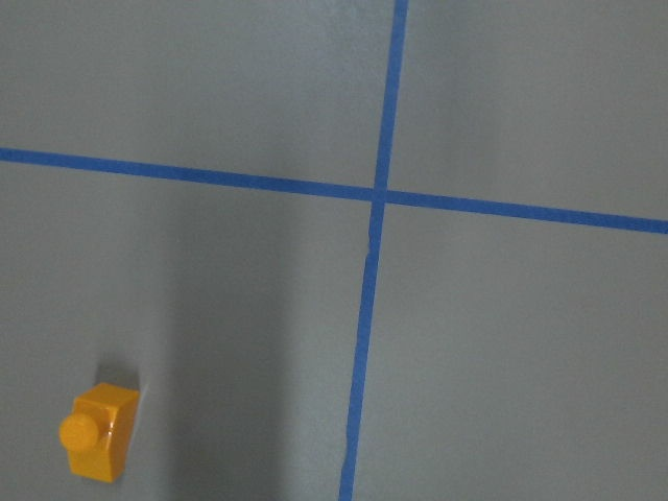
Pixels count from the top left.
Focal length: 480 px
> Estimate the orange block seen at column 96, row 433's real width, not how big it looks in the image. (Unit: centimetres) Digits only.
4.8
